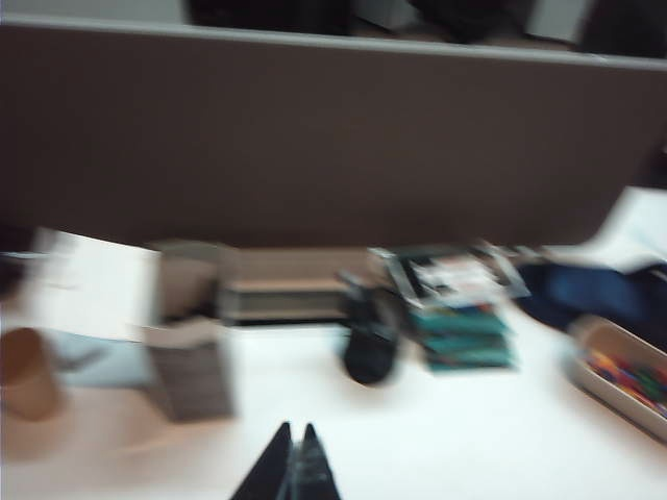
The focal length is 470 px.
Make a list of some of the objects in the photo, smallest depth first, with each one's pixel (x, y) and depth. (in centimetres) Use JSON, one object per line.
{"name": "gray cardboard box", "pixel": [190, 357], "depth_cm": 46.9}
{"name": "brown paper cup", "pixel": [30, 390], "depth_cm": 49.5}
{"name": "colorful candy", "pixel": [646, 384], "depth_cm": 65.0}
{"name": "green packet", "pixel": [494, 357], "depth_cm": 66.4}
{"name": "green packet", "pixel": [458, 341], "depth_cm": 66.5}
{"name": "green packet", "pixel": [470, 322], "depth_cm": 66.9}
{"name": "cardboard tray", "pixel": [602, 335], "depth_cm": 69.1}
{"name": "dark blue cloth", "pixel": [636, 300], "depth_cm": 69.5}

